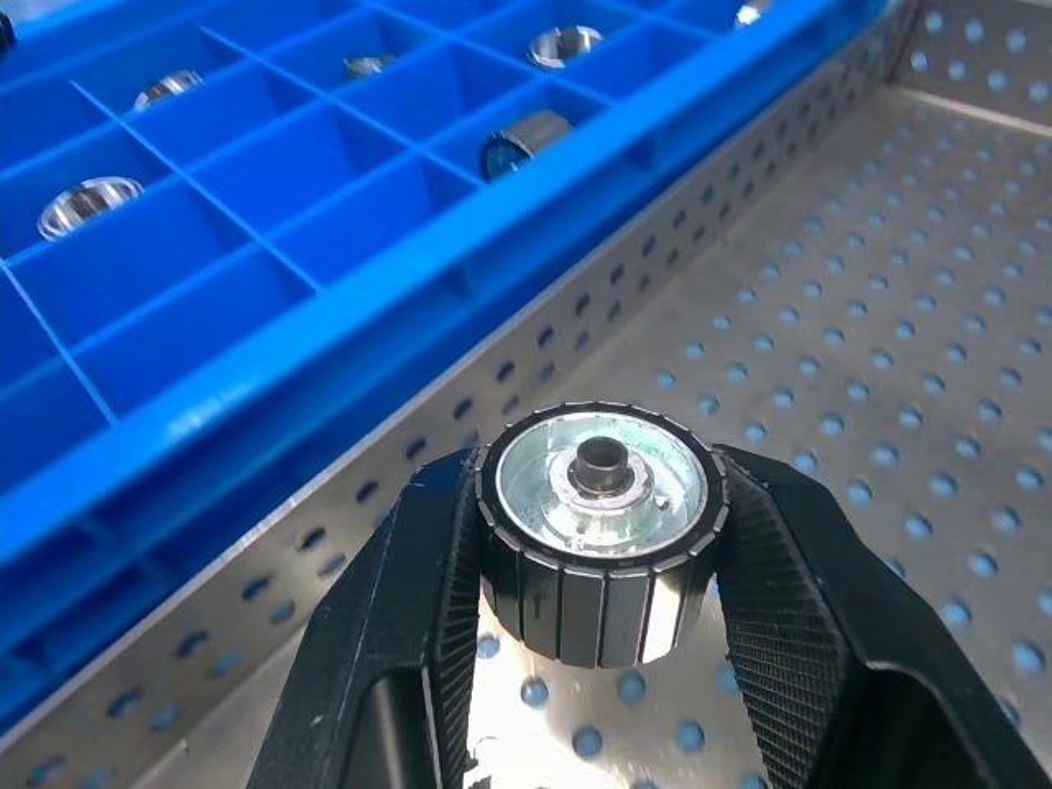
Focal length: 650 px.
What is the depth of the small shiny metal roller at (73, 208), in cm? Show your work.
Actual span ≈ 3.5 cm
Edges: (37, 228), (127, 179)
Span in pixels = sqrt((127 - 37)^2 + (228 - 179)^2) = 102 px
Depth = focal length * actual span / span in pixels = 650 * 3.5 / 102 = 22.3 cm
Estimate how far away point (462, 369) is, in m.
0.162
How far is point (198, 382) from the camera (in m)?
0.136
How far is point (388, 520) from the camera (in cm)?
7.7
